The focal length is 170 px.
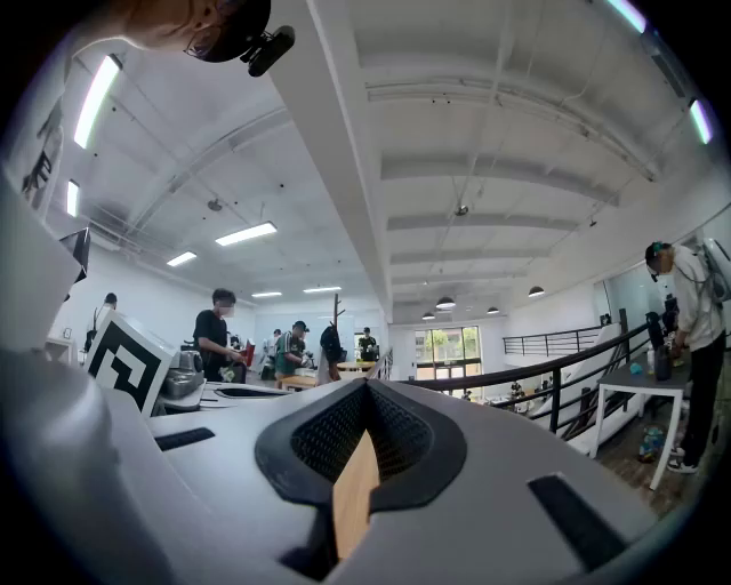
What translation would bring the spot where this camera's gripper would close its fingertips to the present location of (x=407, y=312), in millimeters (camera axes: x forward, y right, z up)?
(6707, 1592, -660)

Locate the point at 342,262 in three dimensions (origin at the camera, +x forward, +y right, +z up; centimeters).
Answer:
(464.0, -70.9, 89.7)

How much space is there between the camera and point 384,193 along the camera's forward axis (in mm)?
2629

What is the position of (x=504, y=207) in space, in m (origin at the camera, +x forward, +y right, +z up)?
(2.710, 2.747, 1.766)

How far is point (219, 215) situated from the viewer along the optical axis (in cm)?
248.1

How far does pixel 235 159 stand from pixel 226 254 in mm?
2960

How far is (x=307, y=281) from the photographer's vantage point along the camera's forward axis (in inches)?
213.68

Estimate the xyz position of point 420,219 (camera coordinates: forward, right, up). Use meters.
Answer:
(3.266, 1.081, 1.531)

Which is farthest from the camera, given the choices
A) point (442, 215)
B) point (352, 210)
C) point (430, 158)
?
point (442, 215)

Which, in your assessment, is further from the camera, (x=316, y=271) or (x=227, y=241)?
(x=316, y=271)

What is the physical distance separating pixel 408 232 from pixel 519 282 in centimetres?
498.6

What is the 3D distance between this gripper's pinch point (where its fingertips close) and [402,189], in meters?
3.059

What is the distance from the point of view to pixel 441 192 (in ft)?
8.397

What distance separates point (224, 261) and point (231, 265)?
304mm

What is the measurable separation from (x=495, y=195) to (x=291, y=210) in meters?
3.717

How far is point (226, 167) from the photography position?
167.8cm

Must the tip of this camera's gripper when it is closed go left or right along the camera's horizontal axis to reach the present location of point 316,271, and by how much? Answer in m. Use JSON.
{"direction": "left", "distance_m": 1.537}

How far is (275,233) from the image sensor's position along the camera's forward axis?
3272 mm

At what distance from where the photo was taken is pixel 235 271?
4.619 m

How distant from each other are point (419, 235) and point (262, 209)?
323.8cm

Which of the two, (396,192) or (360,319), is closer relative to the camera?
(396,192)

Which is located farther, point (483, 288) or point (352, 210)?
point (483, 288)

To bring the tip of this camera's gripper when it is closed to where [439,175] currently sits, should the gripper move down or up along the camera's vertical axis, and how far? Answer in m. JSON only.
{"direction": "up", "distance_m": 1.701}

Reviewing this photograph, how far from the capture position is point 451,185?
7.837 feet

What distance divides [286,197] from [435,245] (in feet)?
11.370

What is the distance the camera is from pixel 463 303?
20.646ft

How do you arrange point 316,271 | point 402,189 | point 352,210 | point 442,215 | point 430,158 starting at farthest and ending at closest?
point 316,271 → point 442,215 → point 402,189 → point 430,158 → point 352,210
